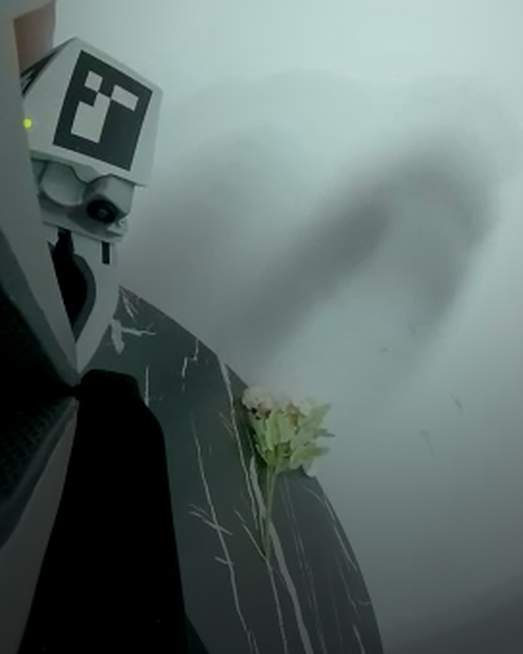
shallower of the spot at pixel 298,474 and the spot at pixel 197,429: The spot at pixel 197,429
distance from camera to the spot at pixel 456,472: 0.46 m
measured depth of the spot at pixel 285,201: 0.49 m
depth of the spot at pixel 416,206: 0.45 m
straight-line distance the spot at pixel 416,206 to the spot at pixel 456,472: 0.46 m
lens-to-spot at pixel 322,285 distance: 0.49 m
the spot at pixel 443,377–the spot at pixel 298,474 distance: 0.30 m
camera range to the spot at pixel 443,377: 0.47 m
